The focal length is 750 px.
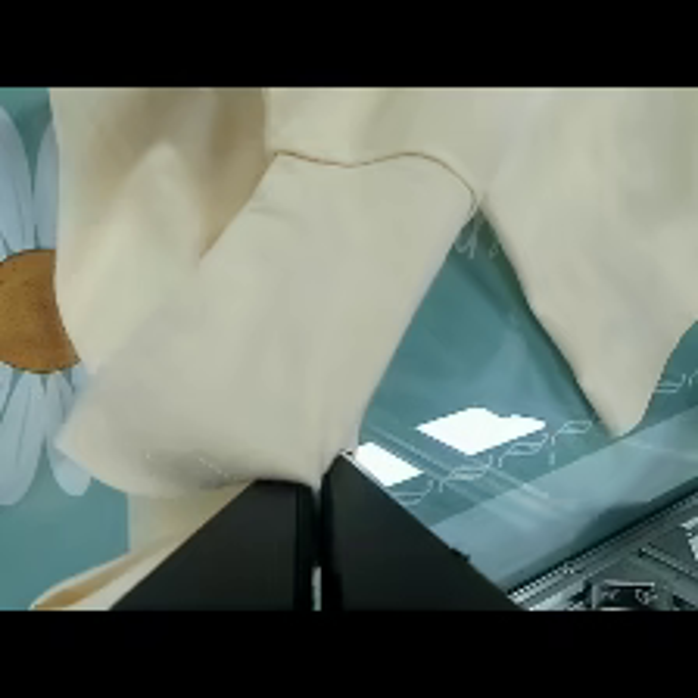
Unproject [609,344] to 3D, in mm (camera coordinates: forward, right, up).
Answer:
(357, 136, 8)

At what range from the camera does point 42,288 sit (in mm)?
224

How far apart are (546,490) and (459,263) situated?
133 mm

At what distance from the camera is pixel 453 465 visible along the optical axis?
330mm

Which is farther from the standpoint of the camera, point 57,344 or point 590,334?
point 590,334

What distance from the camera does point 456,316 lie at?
1.023 feet

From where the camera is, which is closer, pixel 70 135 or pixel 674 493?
pixel 70 135

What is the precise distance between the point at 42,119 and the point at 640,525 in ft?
1.190

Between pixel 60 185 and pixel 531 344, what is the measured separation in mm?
215

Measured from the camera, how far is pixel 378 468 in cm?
30.8

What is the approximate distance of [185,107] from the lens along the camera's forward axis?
22.2cm

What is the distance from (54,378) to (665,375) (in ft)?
1.030

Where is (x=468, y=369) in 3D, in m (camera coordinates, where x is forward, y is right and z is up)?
(0.323, 0.062, -0.004)

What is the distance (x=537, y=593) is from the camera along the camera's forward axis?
378 millimetres

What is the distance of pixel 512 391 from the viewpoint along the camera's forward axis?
0.340 metres

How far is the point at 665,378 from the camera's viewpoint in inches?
15.76

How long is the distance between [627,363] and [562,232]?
8.8 cm

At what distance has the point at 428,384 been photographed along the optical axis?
312 mm

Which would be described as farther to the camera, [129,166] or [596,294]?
[596,294]

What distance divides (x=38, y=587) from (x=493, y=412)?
199mm

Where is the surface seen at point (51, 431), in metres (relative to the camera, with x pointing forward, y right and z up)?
(0.235, -0.086, -0.022)
